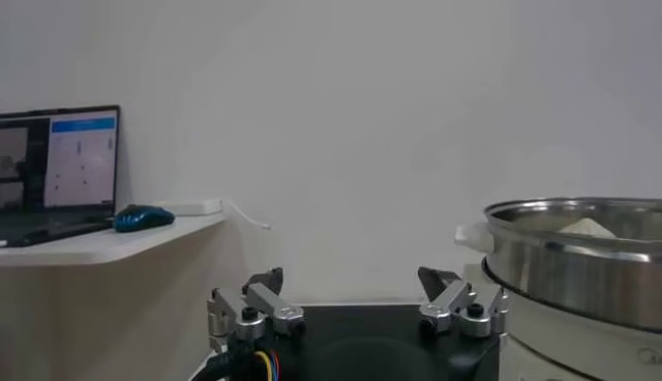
[request] In this image, which is closer: the surface at column 519, row 328 or the surface at column 200, row 85?
A. the surface at column 519, row 328
B. the surface at column 200, row 85
[reply] A
[request] In this image, which is closer: the surface at column 473, row 40 or the surface at column 48, row 302?
A. the surface at column 48, row 302
B. the surface at column 473, row 40
[reply] B
[request] In this image, which is closer: the surface at column 549, row 242 or the surface at column 87, row 342?
A. the surface at column 549, row 242
B. the surface at column 87, row 342
[reply] A
[request] Determine whether the surface at column 158, row 273 is located at a distance greater than 45 centimeters from the camera.
A. Yes
B. No
[reply] A
